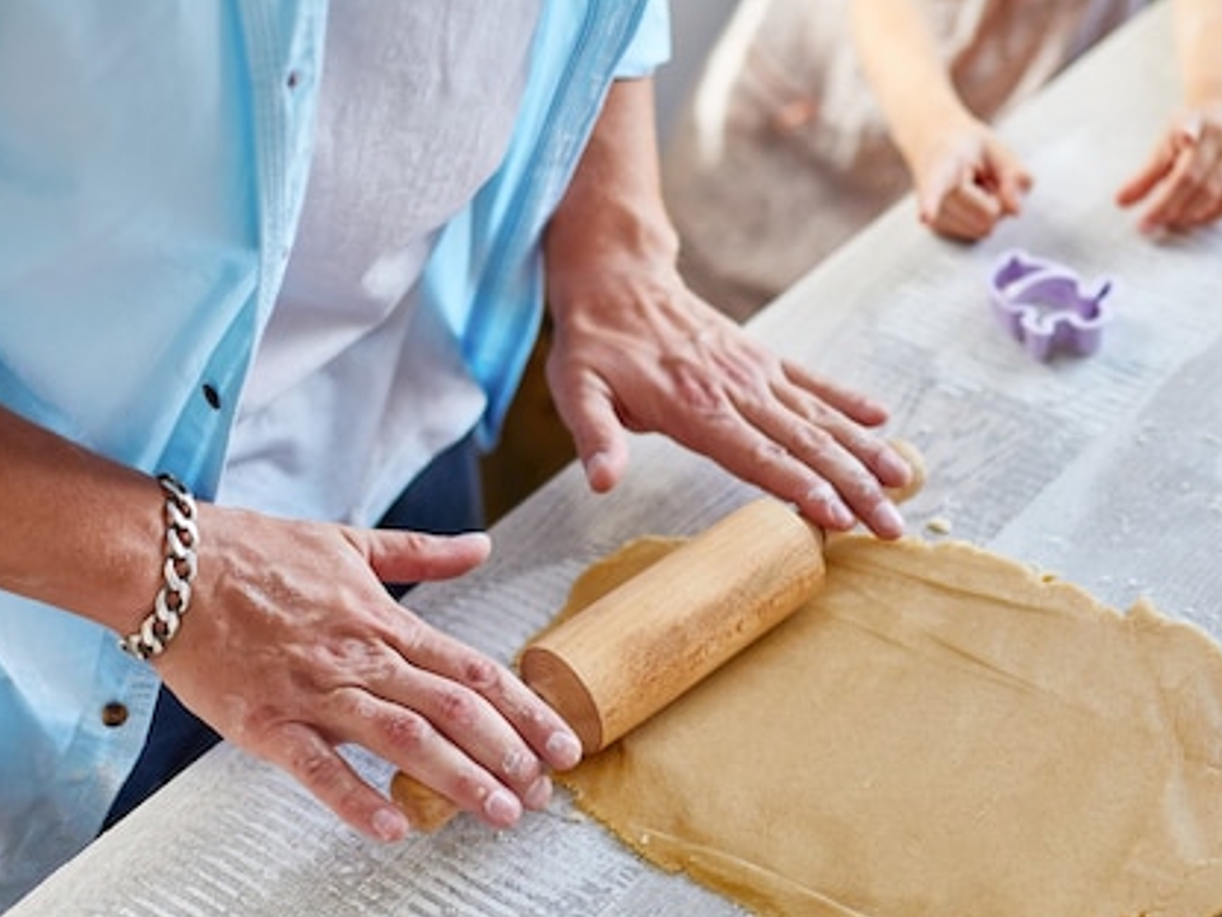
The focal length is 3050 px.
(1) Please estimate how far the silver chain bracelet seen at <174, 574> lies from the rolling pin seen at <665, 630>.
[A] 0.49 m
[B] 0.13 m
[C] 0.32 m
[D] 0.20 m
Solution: D
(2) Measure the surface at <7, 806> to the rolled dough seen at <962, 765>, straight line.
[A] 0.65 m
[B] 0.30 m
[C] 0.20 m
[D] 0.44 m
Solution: D
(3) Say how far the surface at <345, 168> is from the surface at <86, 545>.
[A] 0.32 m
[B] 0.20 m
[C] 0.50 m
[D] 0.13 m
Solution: B
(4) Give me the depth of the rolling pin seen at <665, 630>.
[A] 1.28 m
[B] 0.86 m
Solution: A
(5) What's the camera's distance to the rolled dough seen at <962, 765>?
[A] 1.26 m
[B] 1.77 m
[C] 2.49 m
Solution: A
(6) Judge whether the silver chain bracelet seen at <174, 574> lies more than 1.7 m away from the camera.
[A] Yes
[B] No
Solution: B
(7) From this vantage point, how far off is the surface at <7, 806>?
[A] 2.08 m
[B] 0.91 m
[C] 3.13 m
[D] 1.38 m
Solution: D
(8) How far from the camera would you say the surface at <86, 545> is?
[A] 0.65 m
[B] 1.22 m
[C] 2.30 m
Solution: B
